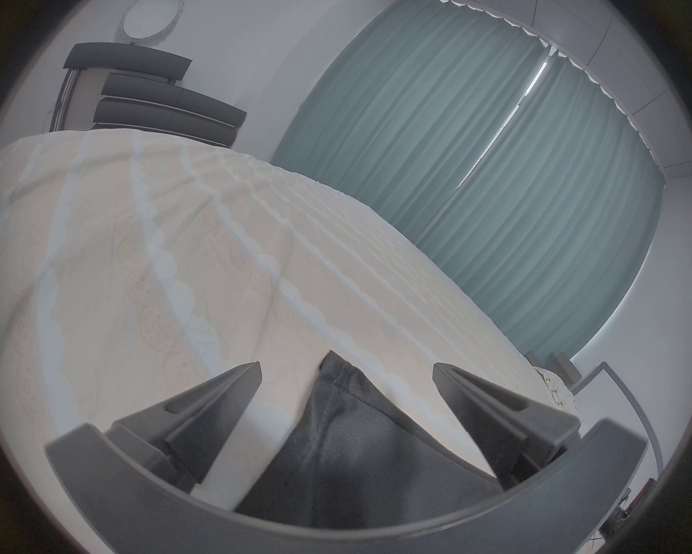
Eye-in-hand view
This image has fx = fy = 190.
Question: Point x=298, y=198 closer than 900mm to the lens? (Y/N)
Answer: Y.

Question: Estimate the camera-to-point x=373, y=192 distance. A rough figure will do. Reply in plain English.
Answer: Somewhere near 1349mm.

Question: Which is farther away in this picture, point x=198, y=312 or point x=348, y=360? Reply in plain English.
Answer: Point x=348, y=360 is the more distant one.

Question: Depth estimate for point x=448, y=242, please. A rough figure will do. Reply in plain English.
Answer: Close to 1186mm.

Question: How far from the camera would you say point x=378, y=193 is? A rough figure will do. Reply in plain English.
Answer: The camera is 1336mm from point x=378, y=193.

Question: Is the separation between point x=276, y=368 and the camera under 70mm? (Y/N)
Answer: N.

